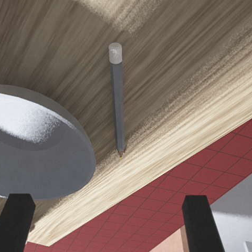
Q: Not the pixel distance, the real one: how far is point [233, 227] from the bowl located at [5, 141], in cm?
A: around 262.0 cm
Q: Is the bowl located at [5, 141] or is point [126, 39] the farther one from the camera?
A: the bowl located at [5, 141]
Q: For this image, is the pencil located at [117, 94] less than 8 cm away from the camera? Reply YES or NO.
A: NO
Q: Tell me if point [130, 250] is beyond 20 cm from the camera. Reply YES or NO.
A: YES
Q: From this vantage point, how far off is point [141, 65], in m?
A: around 0.180 m
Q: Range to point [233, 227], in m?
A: around 2.399 m
